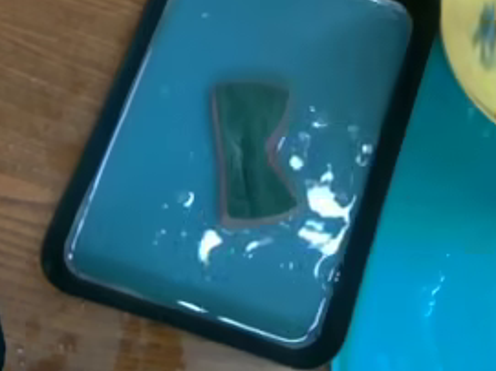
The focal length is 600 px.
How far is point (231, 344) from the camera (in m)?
0.36
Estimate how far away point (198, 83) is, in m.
0.40
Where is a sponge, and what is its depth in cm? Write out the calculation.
Pixel: (248, 154)
Edges: (248, 80), (258, 217)
Size in the image = √((258 - 248)² + (217 - 80)²) = 137 px
Actual size ≈ 9.2 cm
Distance = focal length × actual size / size in the image = 600 × 9.2 / 137 = 40.3 cm
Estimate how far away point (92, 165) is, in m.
0.38
